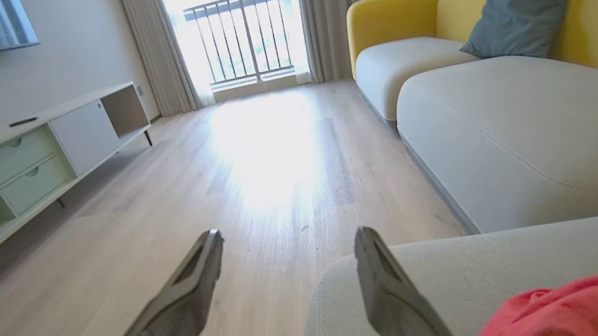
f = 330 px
Q1. Next: depth of the surface at column 237, row 49 minus depth of the low TV cabinet at column 12, row 159. No need to be exact.
A1. 2.2 m

Q2. Next: depth of the surface at column 112, row 6 minus depth of the surface at column 149, row 213. No need to be exact.
A2. 1.4 m

Q3. Next: depth of the surface at column 427, row 190 minus depth of the surface at column 242, row 292. No need to be exact.
A3. 0.3 m

Q4. Next: depth of the surface at column 114, row 204 minus depth of the surface at column 557, row 166. No need to be exact.
A4. 1.1 m

